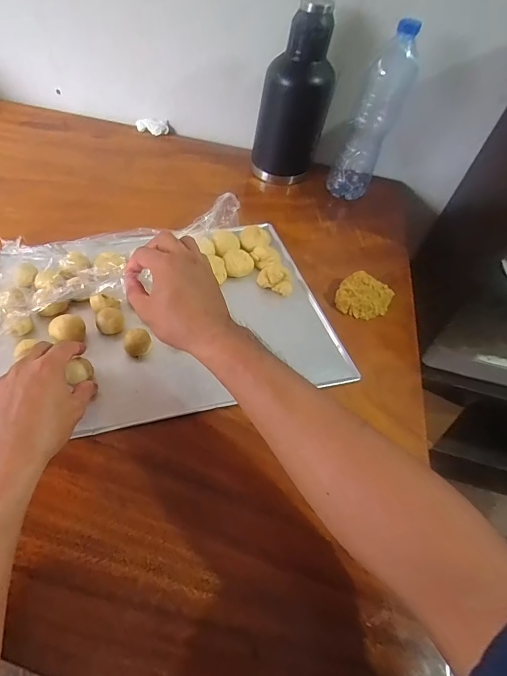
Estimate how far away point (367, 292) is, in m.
0.557
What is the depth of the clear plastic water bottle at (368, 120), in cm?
69.1
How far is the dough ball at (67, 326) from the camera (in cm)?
49.7
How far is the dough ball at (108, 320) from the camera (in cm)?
51.2
